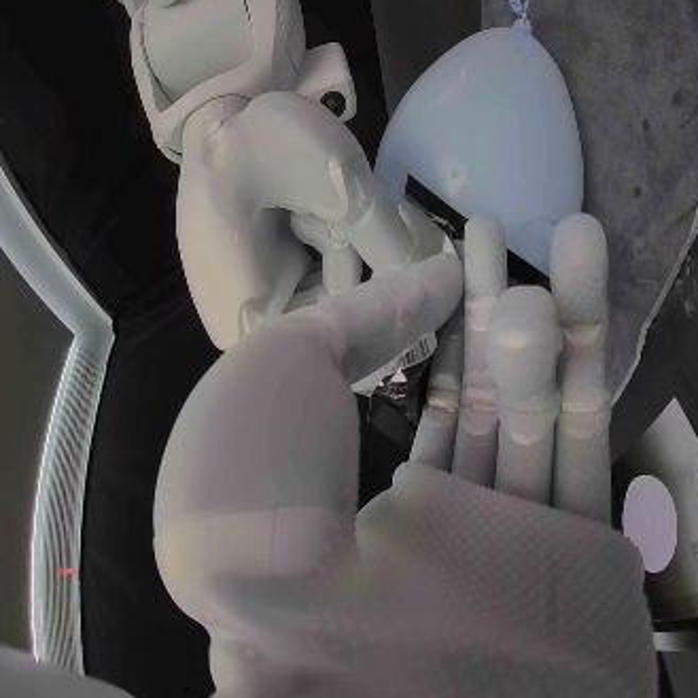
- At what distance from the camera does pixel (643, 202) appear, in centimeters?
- It's about 12.1 centimeters away.
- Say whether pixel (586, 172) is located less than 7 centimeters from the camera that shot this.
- nope
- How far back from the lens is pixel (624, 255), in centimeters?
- 15.3 centimeters from the camera.
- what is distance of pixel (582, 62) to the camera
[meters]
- It's roughly 0.128 meters from the lens.
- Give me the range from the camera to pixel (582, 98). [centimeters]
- Looks like 14.4 centimeters.
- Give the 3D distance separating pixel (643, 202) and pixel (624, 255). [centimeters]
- Looks like 4.2 centimeters.
